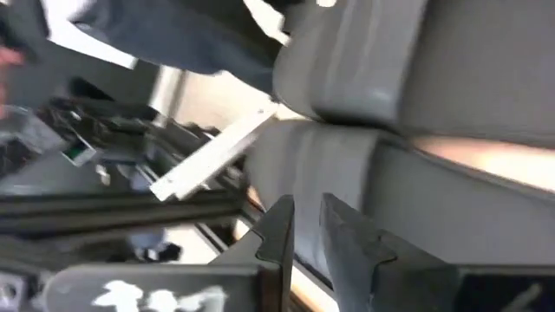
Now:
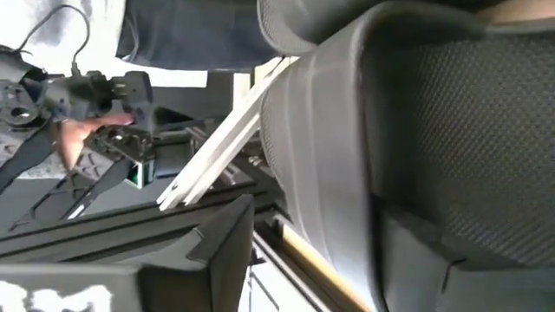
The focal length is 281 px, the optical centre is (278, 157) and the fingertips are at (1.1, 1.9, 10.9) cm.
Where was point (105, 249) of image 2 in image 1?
[99, 226]
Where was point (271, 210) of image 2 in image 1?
[237, 215]
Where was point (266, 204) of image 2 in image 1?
[232, 209]
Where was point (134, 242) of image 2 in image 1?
[126, 223]
